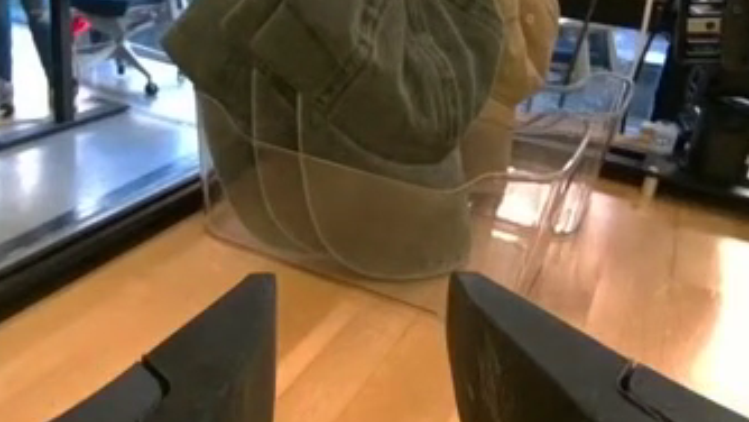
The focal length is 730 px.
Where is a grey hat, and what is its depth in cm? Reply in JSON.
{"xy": [346, 61], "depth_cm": 45.1}
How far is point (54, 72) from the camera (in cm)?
318.4
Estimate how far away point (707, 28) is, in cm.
53.4
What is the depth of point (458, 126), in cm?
45.5
